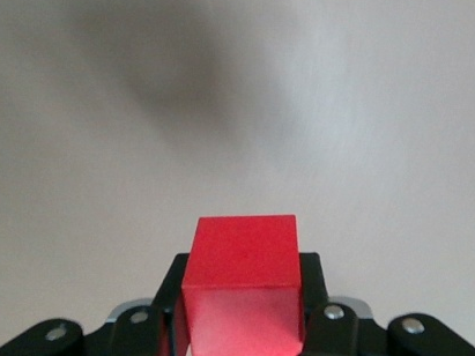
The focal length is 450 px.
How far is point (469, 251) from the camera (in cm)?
31.1
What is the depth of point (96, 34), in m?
0.268
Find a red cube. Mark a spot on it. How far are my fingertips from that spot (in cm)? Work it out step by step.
Where the fingertips would meet: at (247, 276), depth ≈ 16.4 cm
Red cube: at (242, 288), depth ≈ 12.6 cm
Forward = object depth − fingertip depth = 12.6 − 16.4 = -3.8 cm
Right of the fingertips ≈ 0.1 cm
Down from the fingertips ≈ -1.1 cm
Distance = √(forward² + right² + down²) = √((-3.8)² + 0.1² + (-1.1)²) = 4.0 cm
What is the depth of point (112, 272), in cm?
29.9
